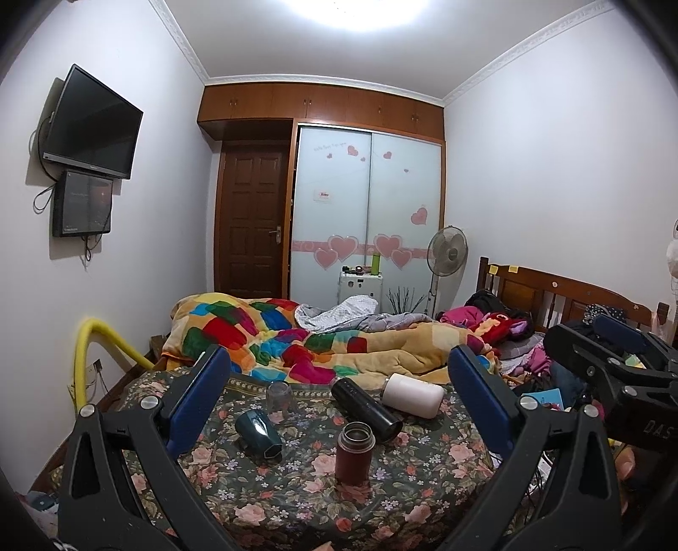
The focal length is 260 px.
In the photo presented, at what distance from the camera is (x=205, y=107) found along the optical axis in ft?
6.492

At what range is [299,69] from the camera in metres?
1.909

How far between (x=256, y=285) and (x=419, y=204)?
2032 mm

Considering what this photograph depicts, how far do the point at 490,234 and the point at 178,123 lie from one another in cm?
272.0

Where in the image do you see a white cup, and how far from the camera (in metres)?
(413, 395), 0.517 metres

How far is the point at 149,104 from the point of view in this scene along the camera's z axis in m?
1.131

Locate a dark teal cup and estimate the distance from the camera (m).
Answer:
[258,433], 0.392 m

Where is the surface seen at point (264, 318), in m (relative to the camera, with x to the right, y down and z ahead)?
(-0.360, 0.216, 1.193)

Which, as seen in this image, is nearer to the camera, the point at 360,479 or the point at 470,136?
the point at 360,479

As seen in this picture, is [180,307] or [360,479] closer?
[360,479]

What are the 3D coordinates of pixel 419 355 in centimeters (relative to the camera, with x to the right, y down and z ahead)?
(30.1, 31.2, 92.2)

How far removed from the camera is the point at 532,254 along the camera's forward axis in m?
1.302

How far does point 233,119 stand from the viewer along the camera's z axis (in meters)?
2.058

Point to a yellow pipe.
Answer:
[81,353]

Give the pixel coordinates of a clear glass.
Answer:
[280, 396]

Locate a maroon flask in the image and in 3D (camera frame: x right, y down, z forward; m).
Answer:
(354, 452), at (0.022, 0.266, 0.320)

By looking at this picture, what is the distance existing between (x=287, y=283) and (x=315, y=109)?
1.698 m

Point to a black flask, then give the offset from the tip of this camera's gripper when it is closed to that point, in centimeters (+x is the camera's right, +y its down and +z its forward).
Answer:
(365, 409), offset (5.3, 24.7, 35.6)

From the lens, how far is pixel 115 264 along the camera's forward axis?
1.126m

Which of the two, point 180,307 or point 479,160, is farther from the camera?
point 479,160

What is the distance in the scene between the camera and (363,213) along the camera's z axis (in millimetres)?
2414

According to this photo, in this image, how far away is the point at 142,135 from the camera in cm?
117.1

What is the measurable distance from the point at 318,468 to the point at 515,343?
1236 millimetres
